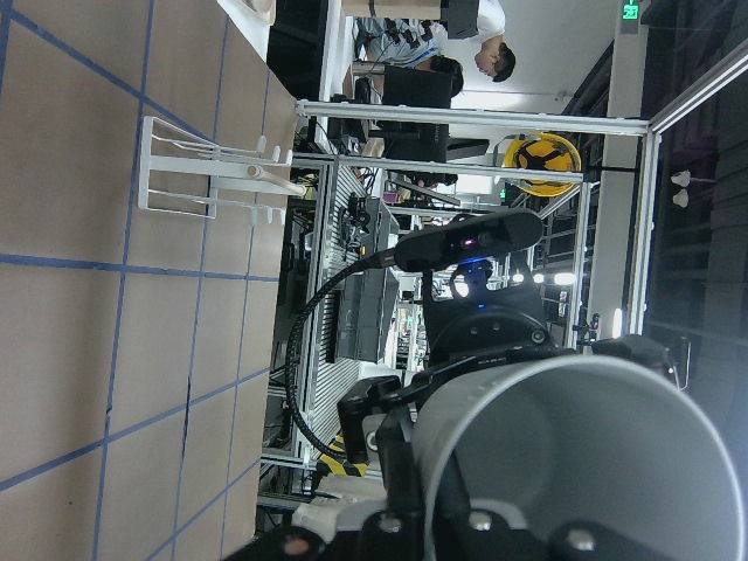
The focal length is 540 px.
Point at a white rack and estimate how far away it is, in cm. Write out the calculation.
Position in the image: (231, 168)
Endpoints: (141, 162), (290, 181)
Size in pixels = √((290 − 141)² + (181 − 162)²) = 150 px
Physical size ≈ 22.7 cm
Distance = focal length × physical size ÷ size in pixels = 540 × 22.7 ÷ 150 = 81.7 cm
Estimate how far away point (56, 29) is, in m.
0.582
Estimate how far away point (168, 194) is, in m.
0.835
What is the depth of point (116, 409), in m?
0.771
